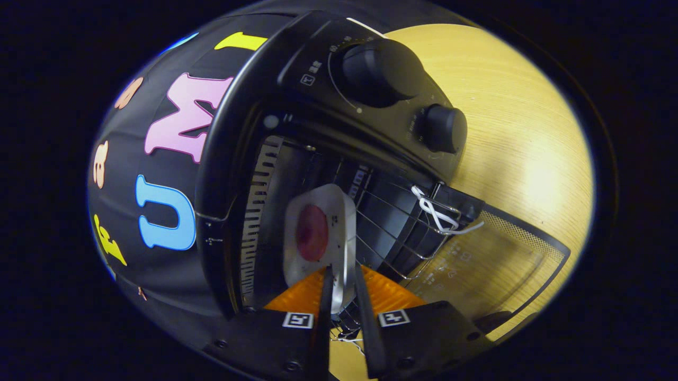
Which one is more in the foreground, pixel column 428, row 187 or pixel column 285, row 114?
Pixel column 285, row 114

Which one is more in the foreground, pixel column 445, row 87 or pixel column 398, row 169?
Pixel column 398, row 169

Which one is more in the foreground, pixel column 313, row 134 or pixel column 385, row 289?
Pixel column 313, row 134

